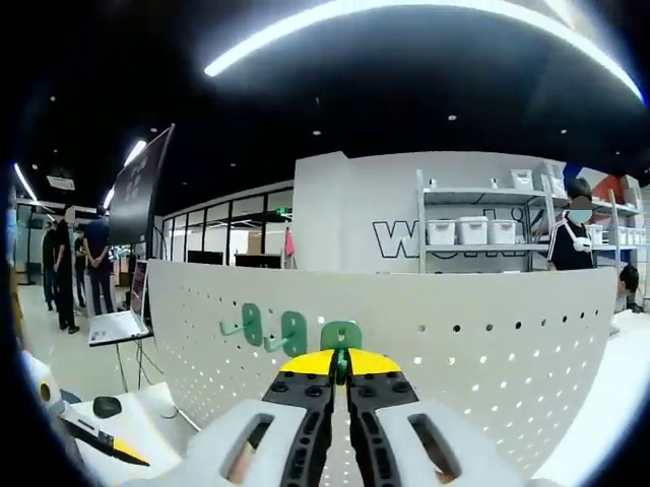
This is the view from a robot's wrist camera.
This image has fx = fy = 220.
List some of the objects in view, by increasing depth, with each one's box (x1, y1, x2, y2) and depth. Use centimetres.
white storage bin: [488, 219, 516, 245], 161.8 cm
white storage bin: [457, 216, 488, 245], 172.6 cm
white storage bin: [427, 219, 456, 246], 184.9 cm
metal shelf: [424, 188, 544, 205], 200.3 cm

